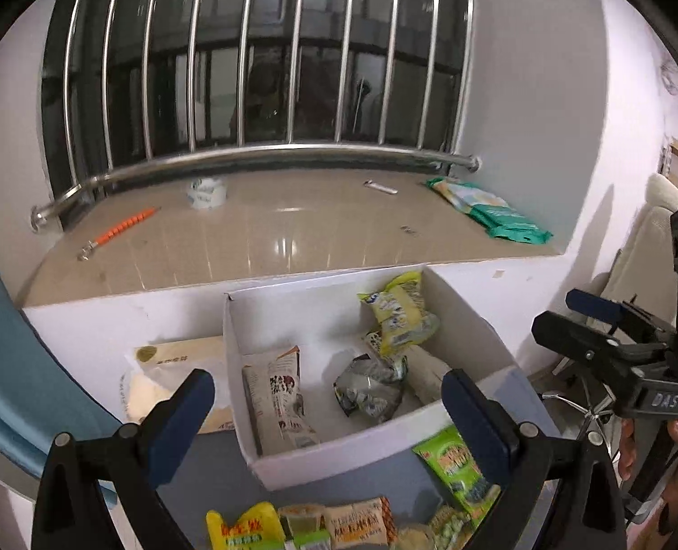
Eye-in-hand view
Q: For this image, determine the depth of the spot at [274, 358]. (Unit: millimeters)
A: ~355 millimetres
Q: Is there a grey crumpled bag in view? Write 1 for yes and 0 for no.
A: 1
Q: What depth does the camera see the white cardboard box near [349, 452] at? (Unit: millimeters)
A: ~199 millimetres
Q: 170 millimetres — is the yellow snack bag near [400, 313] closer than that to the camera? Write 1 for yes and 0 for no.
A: 0
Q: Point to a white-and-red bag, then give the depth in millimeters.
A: [279, 396], 279 millimetres
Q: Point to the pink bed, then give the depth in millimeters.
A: not in view
